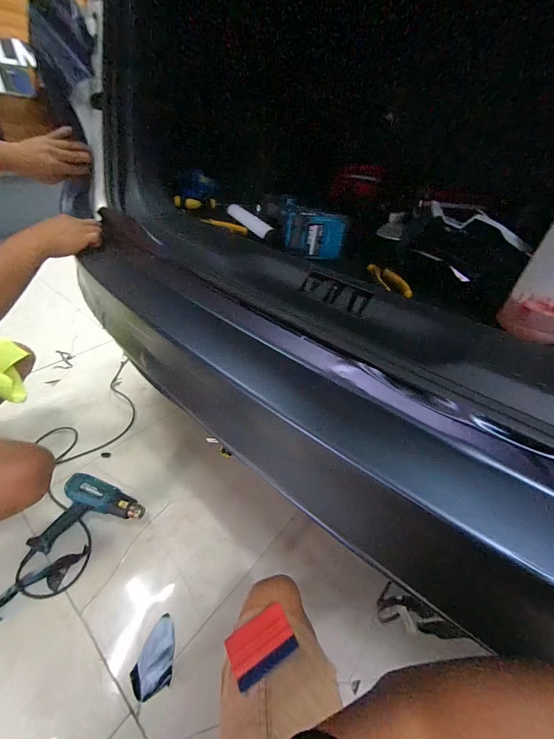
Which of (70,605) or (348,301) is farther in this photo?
(70,605)

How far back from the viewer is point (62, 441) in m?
1.030

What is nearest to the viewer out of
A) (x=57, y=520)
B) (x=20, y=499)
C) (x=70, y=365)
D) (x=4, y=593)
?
(x=20, y=499)

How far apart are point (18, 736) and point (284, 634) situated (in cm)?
57.2

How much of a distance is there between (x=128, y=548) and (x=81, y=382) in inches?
29.01

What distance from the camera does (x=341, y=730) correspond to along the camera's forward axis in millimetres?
208

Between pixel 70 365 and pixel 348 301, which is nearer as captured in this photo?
pixel 348 301

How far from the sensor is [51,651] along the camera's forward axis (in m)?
0.654

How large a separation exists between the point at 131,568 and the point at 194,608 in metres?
0.195

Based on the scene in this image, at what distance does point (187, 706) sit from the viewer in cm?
62.0

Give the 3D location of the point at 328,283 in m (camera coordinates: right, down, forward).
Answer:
(0.077, -0.129, 0.455)

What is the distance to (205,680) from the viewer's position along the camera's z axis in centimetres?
65.1

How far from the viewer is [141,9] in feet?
1.833

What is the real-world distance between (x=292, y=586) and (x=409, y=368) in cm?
49.3

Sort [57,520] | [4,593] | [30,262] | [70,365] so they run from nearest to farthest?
[30,262] < [4,593] < [57,520] < [70,365]

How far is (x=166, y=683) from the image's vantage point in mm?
638

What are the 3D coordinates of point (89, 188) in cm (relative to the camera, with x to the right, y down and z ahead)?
(-43.6, -42.1, 71.0)

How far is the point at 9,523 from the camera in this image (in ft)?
2.724

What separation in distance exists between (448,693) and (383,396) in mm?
236

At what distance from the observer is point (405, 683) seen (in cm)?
22.9

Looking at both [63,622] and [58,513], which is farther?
[58,513]

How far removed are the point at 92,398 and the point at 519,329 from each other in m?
1.310

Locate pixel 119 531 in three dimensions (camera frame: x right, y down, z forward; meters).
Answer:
(-0.436, 0.448, 0.842)
